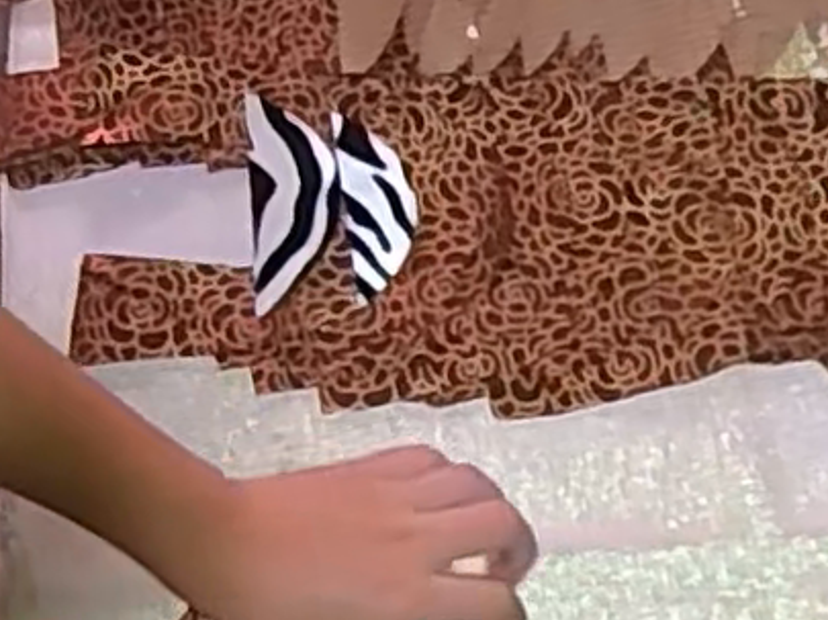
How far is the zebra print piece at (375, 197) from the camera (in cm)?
59.9
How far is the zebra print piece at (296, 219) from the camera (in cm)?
60.1
